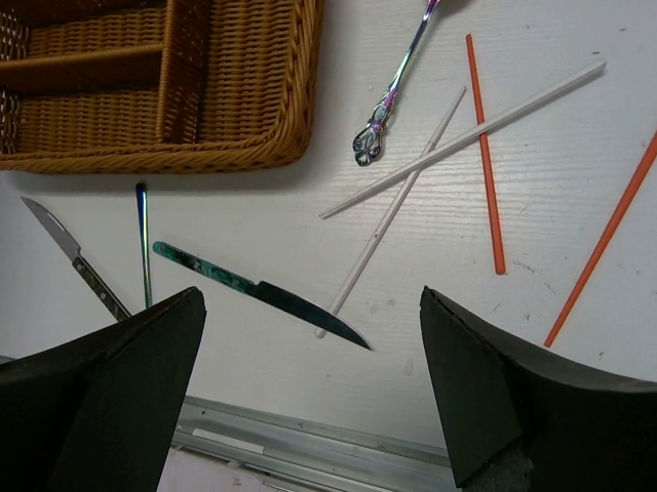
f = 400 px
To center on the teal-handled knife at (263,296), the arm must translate left.
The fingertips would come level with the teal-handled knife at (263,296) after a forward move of 11.2 centimeters.
